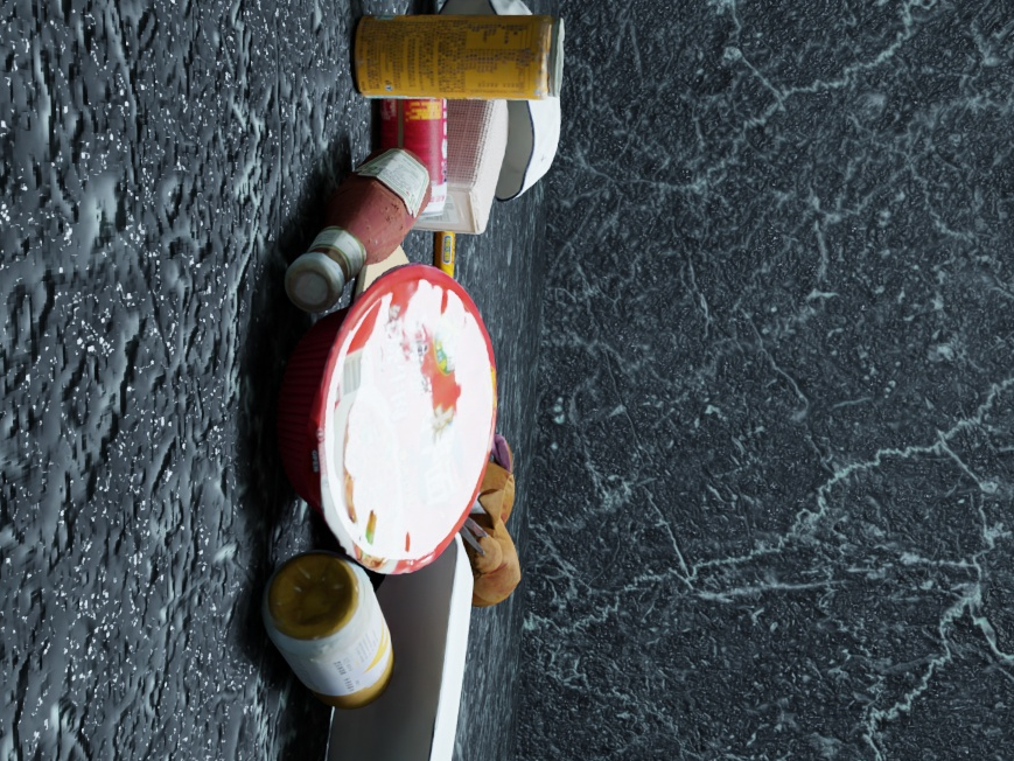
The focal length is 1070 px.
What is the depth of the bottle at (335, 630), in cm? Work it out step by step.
Endpoints: (329, 552), (329, 705)
Actual span ≈ 10.0 cm
Span in pixels = 705 - 552 = 153 px
Distance = focal length · actual span / span in pixels = 1070 · 10.0 / 153 = 69.9 cm
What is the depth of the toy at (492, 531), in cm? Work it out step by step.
Endpoints: (494, 435), (506, 599)
Actual span ≈ 18.5 cm
Span in pixels = √((506 - 494)² + (599 - 435)²) = 164 px
Distance = focal length · actual span / span in pixels = 1070 · 18.5 / 164 = 120.7 cm
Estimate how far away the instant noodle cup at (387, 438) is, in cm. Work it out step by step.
Endpoints: (393, 268), (393, 573)
Actual span ≈ 19.3 cm
Span in pixels = 573 - 268 = 305 px
Distance = focal length · actual span / span in pixels = 1070 · 19.3 / 305 = 67.7 cm
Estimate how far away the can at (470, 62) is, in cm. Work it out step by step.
Endpoints: (353, 54), (561, 54)
Actual span ≈ 15.0 cm
Span in pixels = 561 - 353 = 208 px
Distance = focal length · actual span / span in pixels = 1070 · 15.0 / 208 = 77.2 cm
